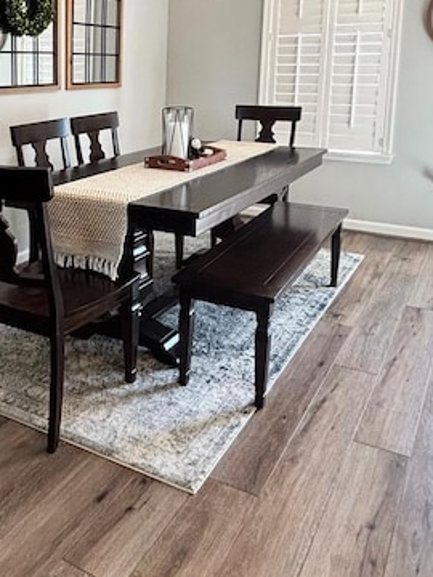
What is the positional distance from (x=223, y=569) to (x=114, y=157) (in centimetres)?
208

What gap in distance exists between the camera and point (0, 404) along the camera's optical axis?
2.37 meters

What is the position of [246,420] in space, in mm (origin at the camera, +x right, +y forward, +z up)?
(105, 2358, -463)

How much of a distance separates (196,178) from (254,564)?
159cm

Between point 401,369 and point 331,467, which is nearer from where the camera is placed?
point 331,467

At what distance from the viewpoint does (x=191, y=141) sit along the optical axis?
3059 millimetres

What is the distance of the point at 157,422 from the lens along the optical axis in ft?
7.61

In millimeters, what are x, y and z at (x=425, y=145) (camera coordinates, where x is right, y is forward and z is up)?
(1564, 4387, 1098)

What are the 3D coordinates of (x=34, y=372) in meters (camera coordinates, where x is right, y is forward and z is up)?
(-0.77, 2.58, -0.33)

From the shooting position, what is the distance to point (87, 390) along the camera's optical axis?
250cm

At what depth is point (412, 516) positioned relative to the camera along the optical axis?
1.95 meters

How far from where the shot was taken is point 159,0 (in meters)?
4.78

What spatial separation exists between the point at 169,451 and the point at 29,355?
0.90 m

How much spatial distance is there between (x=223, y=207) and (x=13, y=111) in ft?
6.46

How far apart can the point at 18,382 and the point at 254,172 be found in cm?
144

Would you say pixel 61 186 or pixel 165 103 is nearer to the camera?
pixel 61 186

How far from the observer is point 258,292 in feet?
7.72

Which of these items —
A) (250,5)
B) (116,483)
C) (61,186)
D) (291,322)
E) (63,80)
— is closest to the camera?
(116,483)

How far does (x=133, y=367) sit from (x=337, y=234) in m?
1.57

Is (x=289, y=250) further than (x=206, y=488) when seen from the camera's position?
Yes

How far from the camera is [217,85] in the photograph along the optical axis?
16.3ft

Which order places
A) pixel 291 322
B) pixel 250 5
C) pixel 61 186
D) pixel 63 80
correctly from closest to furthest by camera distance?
pixel 61 186 → pixel 291 322 → pixel 63 80 → pixel 250 5

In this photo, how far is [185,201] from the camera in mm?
2310
